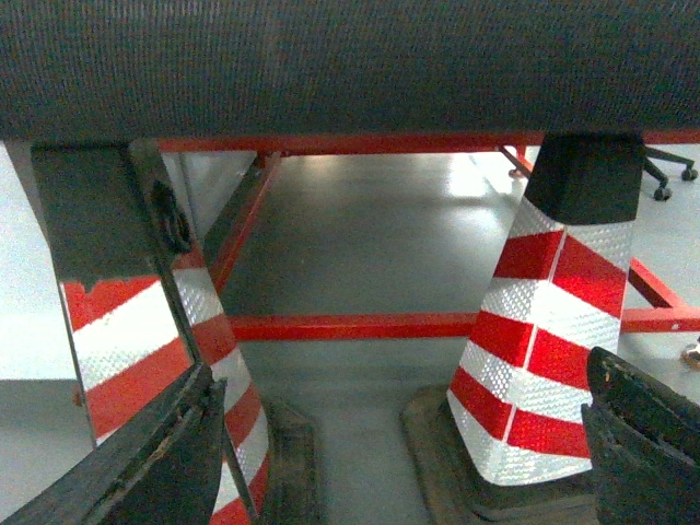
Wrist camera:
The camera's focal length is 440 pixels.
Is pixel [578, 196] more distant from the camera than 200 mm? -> yes
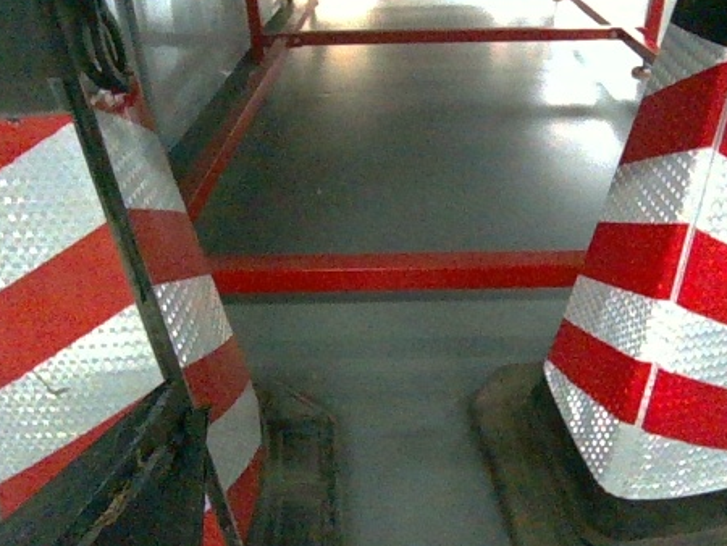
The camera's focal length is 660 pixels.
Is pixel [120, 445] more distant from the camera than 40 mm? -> yes
